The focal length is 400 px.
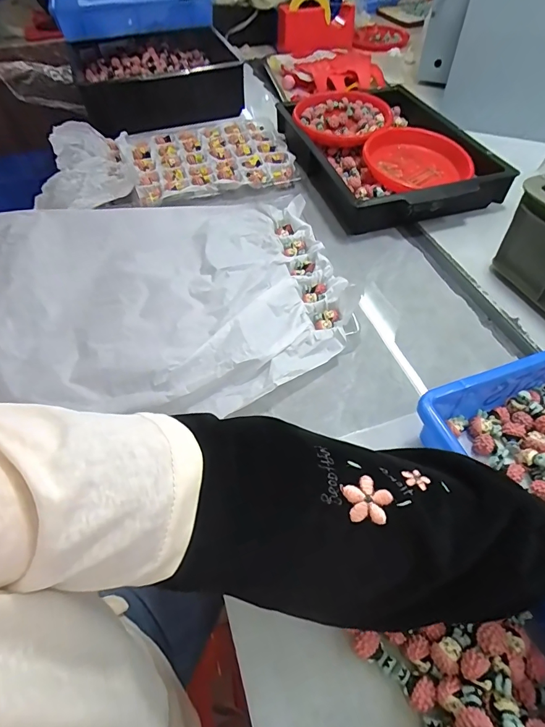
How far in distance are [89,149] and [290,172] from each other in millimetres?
382

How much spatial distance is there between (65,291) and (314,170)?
1.530ft

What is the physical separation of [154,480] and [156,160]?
723 mm

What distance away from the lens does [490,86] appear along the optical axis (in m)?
0.790

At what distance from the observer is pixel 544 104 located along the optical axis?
77.9cm

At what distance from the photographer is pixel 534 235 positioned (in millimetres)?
503

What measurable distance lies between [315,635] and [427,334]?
35.3cm

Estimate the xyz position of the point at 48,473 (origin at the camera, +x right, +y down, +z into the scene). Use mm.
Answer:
(-90, 44, 160)

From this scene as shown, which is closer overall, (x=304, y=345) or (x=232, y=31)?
(x=304, y=345)

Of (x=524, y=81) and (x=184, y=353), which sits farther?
(x=524, y=81)

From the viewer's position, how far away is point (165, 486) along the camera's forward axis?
18.4 centimetres

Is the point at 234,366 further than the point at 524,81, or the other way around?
the point at 524,81

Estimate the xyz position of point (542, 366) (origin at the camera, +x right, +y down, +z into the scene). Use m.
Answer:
(0.267, 0.003, 0.394)

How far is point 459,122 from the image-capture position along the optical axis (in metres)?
0.854

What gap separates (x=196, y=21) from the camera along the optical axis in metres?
0.950

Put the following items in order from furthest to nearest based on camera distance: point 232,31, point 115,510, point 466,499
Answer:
point 232,31, point 466,499, point 115,510

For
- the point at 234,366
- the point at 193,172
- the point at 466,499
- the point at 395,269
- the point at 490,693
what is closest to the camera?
the point at 466,499

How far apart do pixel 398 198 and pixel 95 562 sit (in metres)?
0.580

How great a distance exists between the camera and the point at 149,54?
982 millimetres

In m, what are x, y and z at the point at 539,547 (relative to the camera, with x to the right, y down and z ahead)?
(0.138, 0.095, 0.205)

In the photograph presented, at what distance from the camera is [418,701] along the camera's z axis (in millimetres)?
269

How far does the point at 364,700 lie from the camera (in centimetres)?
27.9

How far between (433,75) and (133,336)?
1.008 metres
